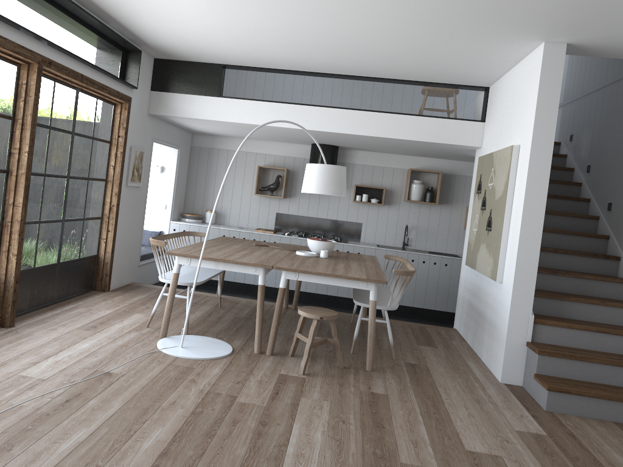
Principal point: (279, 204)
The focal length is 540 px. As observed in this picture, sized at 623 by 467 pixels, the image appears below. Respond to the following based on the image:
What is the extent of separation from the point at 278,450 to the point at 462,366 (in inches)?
101

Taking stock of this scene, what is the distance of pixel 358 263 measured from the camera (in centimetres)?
535

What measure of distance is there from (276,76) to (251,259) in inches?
110

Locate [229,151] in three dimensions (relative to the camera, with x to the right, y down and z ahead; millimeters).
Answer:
(-818, -850, 8521)

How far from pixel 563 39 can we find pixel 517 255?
1783 millimetres

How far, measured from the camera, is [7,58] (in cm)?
417

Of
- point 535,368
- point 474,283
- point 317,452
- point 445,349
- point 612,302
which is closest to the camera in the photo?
point 317,452

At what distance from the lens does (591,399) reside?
3887 mm

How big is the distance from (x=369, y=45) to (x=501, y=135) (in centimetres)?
163

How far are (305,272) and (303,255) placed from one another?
1.02m

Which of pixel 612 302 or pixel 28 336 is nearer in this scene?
pixel 28 336

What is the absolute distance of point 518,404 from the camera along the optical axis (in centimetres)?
400

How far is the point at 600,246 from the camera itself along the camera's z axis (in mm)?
5413

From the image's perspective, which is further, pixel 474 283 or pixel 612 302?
pixel 474 283

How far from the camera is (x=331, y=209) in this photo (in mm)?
8306

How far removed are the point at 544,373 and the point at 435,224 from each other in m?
4.06

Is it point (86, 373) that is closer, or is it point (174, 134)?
point (86, 373)

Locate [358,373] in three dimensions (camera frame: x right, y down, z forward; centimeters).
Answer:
(62, 135, 429)

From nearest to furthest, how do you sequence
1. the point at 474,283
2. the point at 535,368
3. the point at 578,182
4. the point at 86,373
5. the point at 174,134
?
the point at 86,373 → the point at 535,368 → the point at 474,283 → the point at 578,182 → the point at 174,134

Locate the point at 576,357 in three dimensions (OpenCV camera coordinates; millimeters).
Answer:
(2285, 1176, 4143)

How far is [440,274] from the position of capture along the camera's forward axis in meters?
7.54

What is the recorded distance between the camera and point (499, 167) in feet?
16.8

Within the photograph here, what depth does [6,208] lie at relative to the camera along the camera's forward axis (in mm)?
4378
